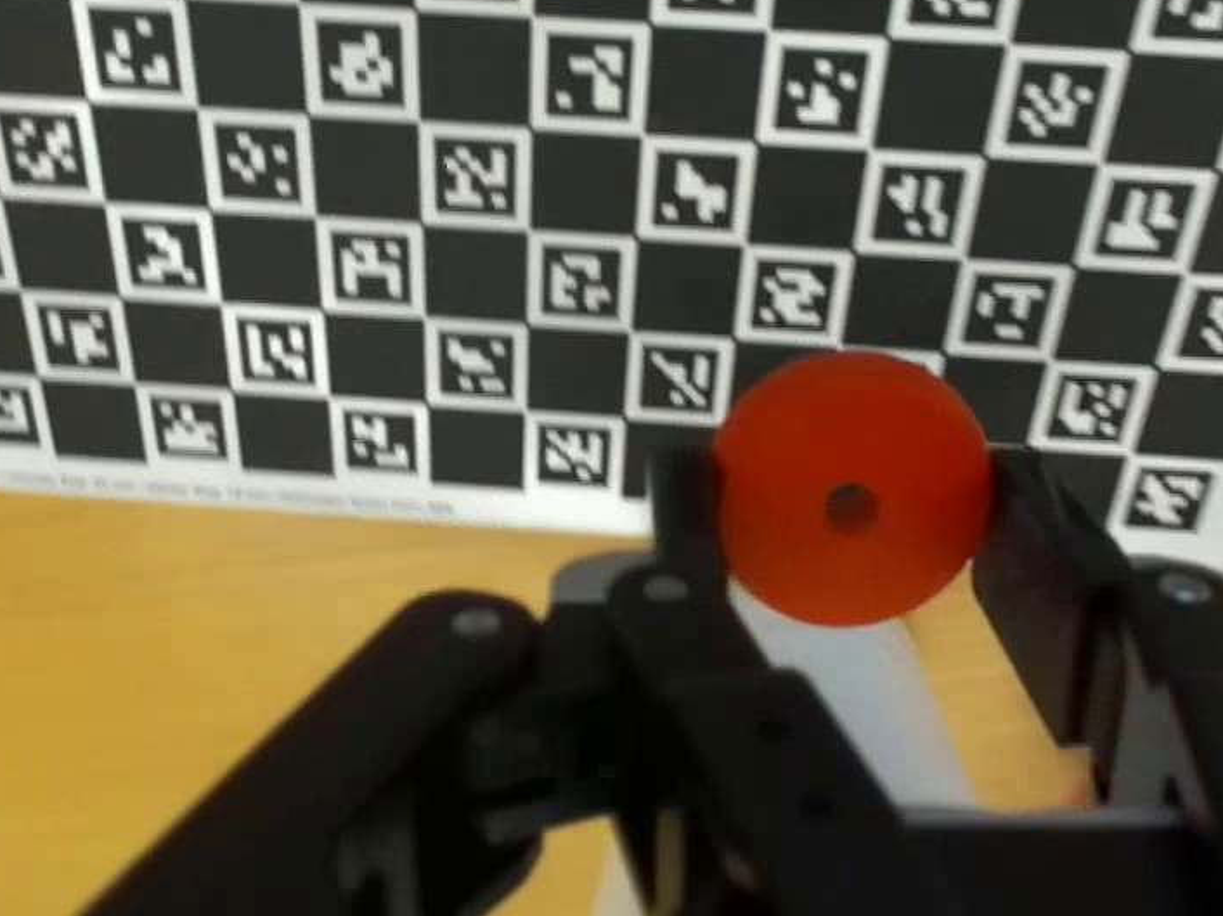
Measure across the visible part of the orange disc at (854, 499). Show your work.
True span ≈ 3.6 cm
Endpoints: (844, 354), (864, 623)
Span in the image = sqrt((864 - 844)^2 + (623 - 354)^2) = 270 px
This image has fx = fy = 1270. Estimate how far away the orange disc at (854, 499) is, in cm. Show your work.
Depth = focal length * true span / span in the image = 1270 * 3.6 / 270 = 16.9 cm
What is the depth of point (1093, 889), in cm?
8.9
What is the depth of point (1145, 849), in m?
0.093
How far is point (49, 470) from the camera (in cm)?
27.0
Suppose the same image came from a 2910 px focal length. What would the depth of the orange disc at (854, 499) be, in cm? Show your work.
Depth = focal length * true span / span in the image = 2910 * 3.6 / 270 = 38.8 cm
